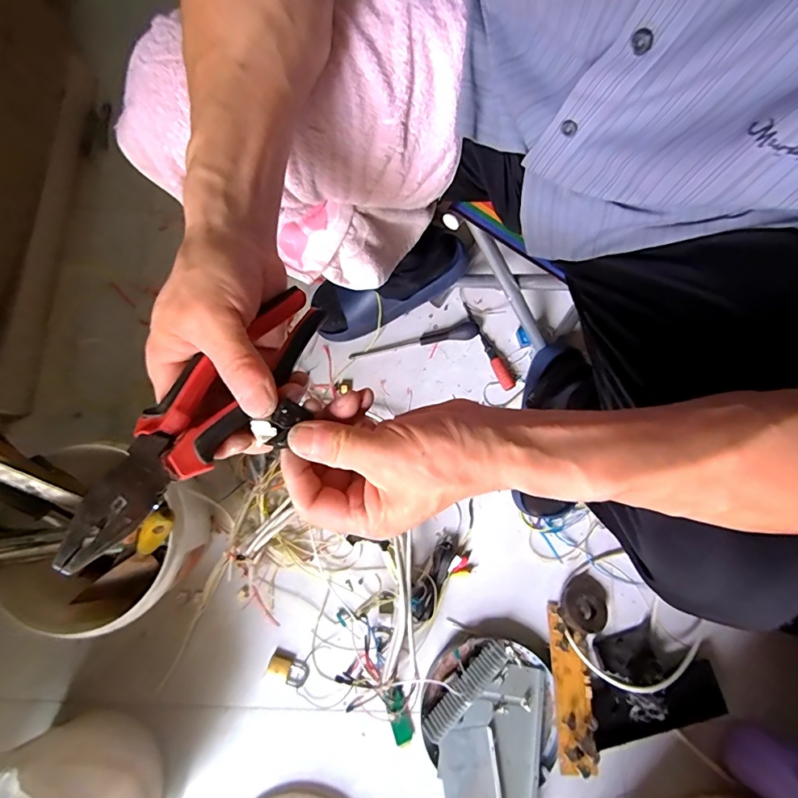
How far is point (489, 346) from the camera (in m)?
0.754
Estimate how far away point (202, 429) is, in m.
0.245
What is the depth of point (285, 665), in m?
0.653
